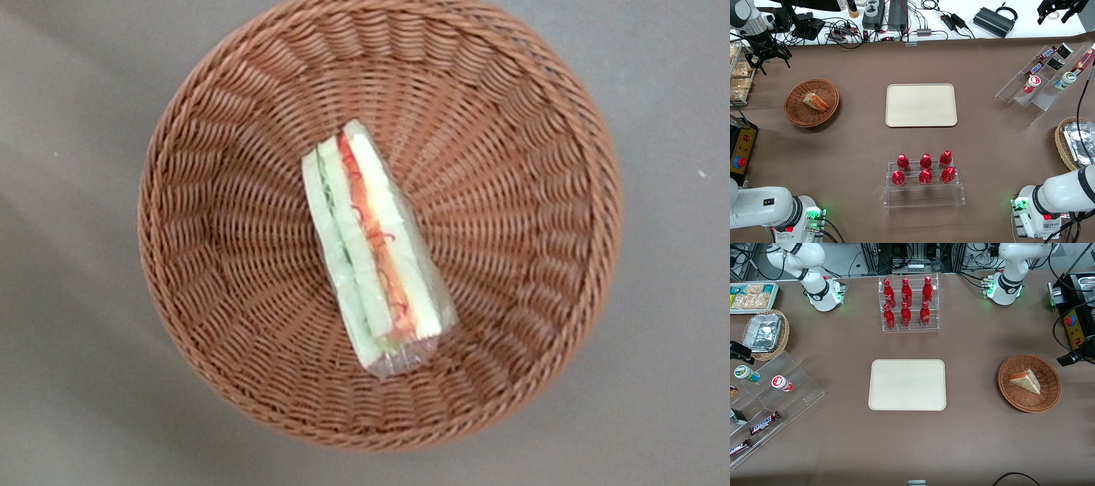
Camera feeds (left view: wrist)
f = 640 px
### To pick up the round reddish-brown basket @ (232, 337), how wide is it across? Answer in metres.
Around 0.290 metres

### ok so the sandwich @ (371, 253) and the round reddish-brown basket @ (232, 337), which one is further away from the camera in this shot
The round reddish-brown basket

